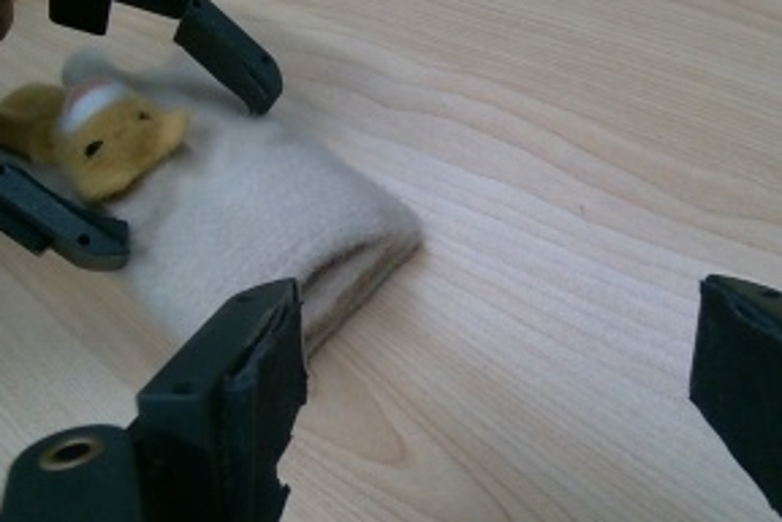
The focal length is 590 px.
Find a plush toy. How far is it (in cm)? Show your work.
Pixel: (93, 129)
Opposite edges: (63, 168), (103, 79)
Size in pixels = sqrt((103 - 63)^2 + (168 - 79)^2) = 98 px
True size ≈ 3.0 cm
Distance from the camera = focal length * true size / size in pixels = 590 * 3.0 / 98 = 18.1 cm
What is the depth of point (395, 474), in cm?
17.2
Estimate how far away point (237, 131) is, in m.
0.205
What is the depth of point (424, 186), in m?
0.225
